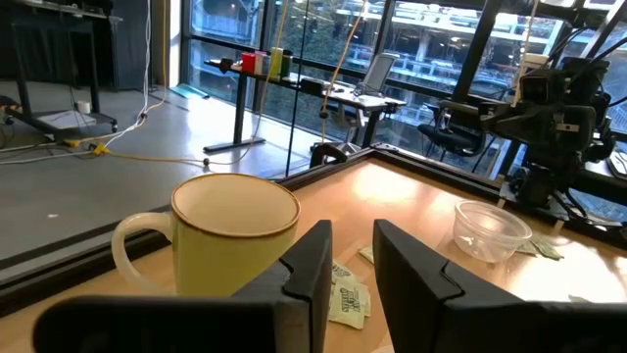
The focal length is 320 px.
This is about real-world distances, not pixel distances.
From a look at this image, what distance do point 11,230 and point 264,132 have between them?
253.4 centimetres

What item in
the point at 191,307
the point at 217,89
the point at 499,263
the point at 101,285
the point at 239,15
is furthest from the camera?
the point at 217,89

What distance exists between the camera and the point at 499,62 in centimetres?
278.1

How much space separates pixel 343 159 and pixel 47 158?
104.71 inches

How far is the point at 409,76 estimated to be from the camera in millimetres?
3381

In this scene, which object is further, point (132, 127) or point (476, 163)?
point (132, 127)

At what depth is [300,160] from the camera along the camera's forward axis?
327.9 cm

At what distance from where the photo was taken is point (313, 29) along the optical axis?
363.3 centimetres

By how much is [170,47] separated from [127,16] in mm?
762

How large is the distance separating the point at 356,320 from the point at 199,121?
396.8 cm

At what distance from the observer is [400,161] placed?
0.797 m

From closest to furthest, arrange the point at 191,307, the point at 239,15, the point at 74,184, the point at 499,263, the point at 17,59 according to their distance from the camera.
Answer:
the point at 191,307, the point at 499,263, the point at 74,184, the point at 17,59, the point at 239,15

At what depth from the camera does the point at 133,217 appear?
0.217 m

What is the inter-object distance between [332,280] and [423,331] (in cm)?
30.2

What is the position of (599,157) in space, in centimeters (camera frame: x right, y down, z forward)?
(66.0, -5.3, 73.2)

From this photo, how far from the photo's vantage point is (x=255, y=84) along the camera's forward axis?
12.703 ft

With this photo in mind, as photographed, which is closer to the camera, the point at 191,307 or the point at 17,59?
the point at 191,307

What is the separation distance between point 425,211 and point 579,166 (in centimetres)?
31.4

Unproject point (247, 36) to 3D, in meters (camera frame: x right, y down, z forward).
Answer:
(-0.915, -1.893, 4.168)

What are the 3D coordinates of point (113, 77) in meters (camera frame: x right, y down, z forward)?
(-2.590, -1.301, 3.995)

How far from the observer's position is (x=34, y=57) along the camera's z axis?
3.323 metres

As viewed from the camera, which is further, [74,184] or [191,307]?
[74,184]

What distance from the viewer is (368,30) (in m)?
3.453
